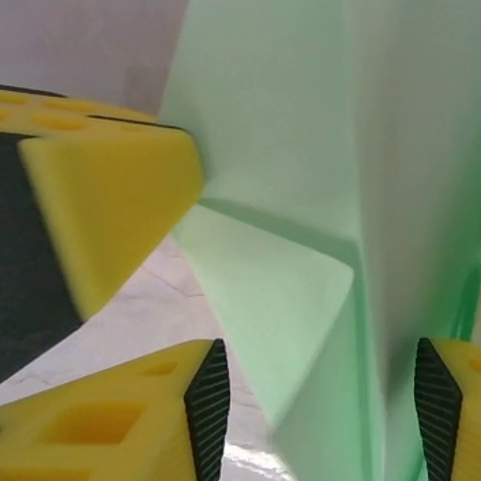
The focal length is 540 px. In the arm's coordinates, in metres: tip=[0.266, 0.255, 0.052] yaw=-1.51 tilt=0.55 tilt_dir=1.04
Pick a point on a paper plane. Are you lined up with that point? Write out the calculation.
Paper plane: at (428, 40)
Where the gripper would land: (377, 305)
Gap right in the picture ~ 0.008 m
Gap up in the picture ~ 0.057 m
Picture right, in the arm's axes = (cos(yaw), sin(yaw)) = (cos(-1.51), sin(-1.51)) = (0.061, -0.998)
Picture up, in the arm's axes = (-sin(yaw), cos(yaw)) = (0.998, 0.061)
Move = gap right * picture right + gap up * picture up = 0.008 * (0.061, -0.998) + 0.057 * (0.998, 0.061) = (0.057, -0.005) m
New position = tip + move = (0.266, 0.255) + (0.057, -0.005) = (0.323, 0.250) m
Distance to move = sqrt(0.057**2 + (-0.005)**2) = 0.057 m
Lined up (within 0.02 m)? 0.057 >= 0.02, so no
